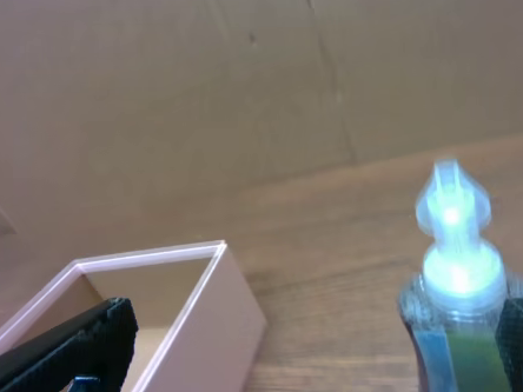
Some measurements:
Relative to my fingers, the bottle seen at (451,298) is on my right.
The estimated depth of the bottle seen at (451,298) from the camera is 192 millimetres.
